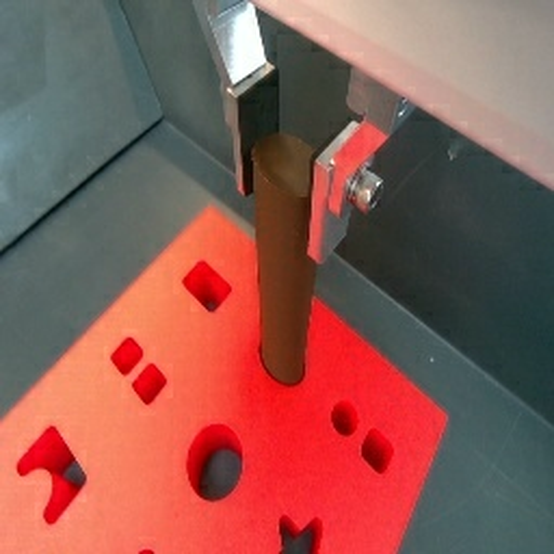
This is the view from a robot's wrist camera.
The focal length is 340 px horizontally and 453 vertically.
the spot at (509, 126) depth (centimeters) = 5.9
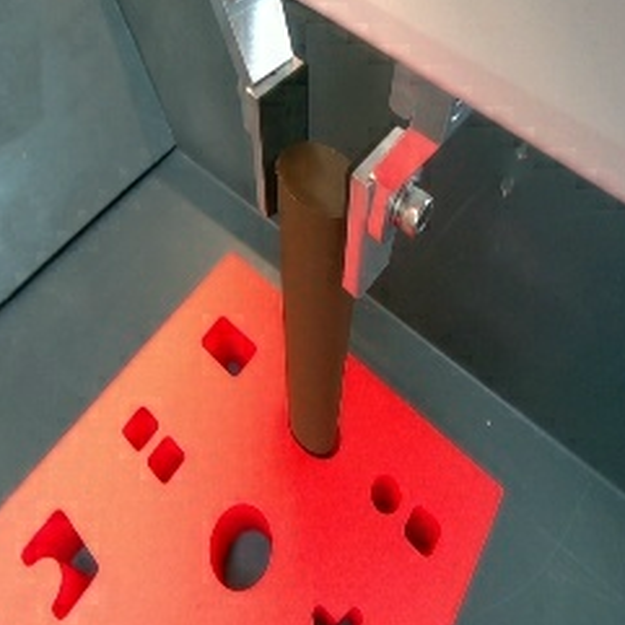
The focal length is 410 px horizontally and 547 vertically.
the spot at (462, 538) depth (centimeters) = 23.2
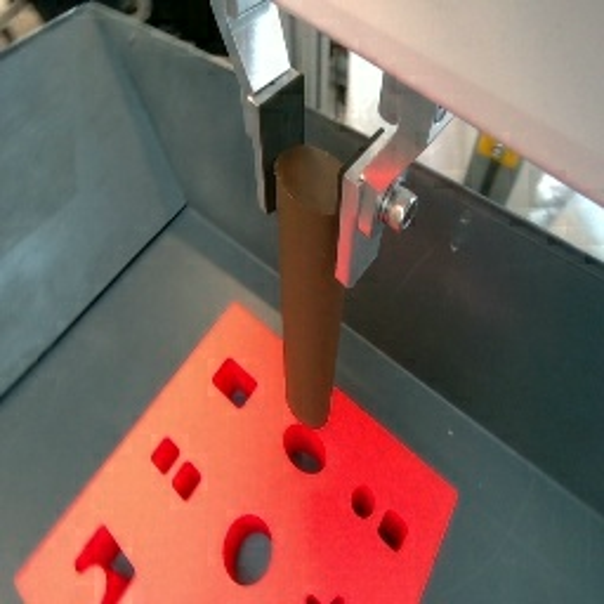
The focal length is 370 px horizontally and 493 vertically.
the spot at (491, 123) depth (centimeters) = 6.5
